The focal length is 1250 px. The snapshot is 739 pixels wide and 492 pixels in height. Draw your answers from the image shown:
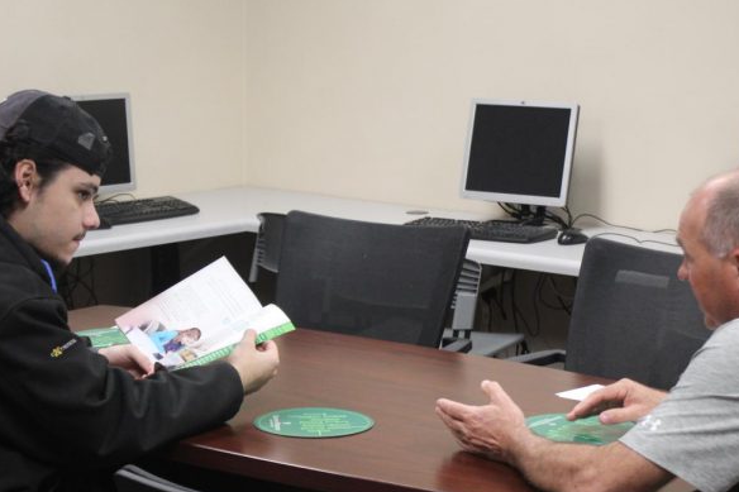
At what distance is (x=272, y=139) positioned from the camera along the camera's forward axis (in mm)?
5406

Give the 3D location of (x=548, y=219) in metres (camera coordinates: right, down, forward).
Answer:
(0.66, -0.10, 4.57)

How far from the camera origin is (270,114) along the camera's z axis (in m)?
5.39

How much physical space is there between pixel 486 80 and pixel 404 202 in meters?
0.62

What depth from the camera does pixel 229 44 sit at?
5.34m

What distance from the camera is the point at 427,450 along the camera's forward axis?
201 centimetres

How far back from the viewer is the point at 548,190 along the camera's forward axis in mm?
4340

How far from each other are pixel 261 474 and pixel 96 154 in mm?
618

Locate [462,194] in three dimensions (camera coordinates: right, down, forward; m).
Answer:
(0.33, -0.19, 4.47)

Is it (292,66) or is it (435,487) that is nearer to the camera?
(435,487)

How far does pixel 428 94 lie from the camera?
16.2 ft

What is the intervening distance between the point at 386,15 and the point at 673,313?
251 centimetres

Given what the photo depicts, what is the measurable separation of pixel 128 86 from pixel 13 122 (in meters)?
2.93

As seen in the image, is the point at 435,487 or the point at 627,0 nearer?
the point at 435,487

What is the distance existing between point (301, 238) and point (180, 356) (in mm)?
925

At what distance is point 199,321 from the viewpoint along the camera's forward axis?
2.42m

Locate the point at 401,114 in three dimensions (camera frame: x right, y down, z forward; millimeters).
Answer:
(129, -524, 5000)

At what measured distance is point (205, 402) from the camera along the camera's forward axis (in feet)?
6.76

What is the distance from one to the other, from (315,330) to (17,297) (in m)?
1.21

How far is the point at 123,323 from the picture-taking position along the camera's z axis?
2.47 meters

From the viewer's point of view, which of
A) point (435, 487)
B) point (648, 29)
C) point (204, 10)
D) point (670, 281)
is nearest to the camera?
point (435, 487)

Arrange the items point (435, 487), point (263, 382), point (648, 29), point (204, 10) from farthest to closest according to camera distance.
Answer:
point (204, 10) → point (648, 29) → point (263, 382) → point (435, 487)

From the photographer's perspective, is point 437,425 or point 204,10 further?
point 204,10
